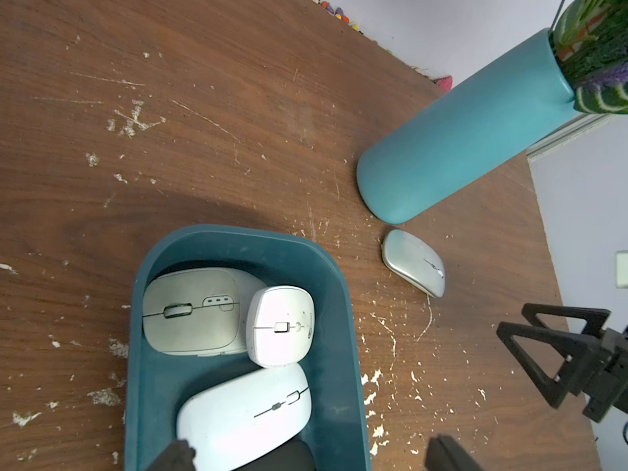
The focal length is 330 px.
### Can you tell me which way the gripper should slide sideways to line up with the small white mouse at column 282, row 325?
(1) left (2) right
1

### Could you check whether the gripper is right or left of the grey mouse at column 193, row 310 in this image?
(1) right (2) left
1

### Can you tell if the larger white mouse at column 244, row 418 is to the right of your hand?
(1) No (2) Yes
1

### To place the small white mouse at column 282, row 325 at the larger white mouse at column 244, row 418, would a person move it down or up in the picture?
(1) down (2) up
1

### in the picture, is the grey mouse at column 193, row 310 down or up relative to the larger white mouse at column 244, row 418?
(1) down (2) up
2

